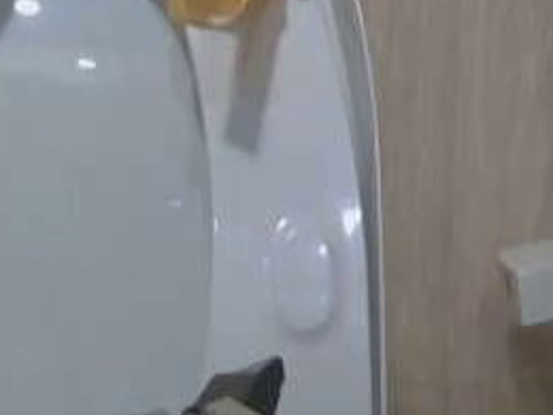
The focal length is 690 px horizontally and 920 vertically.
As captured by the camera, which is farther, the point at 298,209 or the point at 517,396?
the point at 517,396

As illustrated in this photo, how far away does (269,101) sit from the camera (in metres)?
0.381

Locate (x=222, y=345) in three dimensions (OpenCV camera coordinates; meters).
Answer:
(-0.024, 0.050, 0.352)

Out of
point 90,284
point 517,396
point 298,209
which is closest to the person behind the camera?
point 298,209

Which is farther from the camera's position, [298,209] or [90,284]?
[90,284]

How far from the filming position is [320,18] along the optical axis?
39.1 cm

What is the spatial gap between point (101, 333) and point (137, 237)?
45 mm

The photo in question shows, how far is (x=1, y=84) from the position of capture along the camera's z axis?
440 millimetres

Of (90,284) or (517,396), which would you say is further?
(517,396)

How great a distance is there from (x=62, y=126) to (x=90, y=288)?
7.3cm

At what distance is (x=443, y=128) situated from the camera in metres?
0.664

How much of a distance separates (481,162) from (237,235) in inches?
14.57

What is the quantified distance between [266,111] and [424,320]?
1.099 feet

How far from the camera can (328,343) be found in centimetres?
34.4

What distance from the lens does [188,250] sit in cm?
43.0

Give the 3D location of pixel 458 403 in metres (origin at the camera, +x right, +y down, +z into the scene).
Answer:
(0.174, 0.141, 0.650)

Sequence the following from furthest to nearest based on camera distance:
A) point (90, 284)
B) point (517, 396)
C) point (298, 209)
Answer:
point (517, 396) > point (90, 284) > point (298, 209)

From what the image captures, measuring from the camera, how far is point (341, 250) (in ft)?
1.168

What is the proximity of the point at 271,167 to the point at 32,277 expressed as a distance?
0.153m

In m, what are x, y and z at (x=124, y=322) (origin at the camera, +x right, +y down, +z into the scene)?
(-0.084, 0.049, 0.428)

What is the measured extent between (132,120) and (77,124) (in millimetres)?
31

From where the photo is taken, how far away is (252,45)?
38.9 centimetres

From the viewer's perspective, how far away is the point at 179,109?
43.6 centimetres
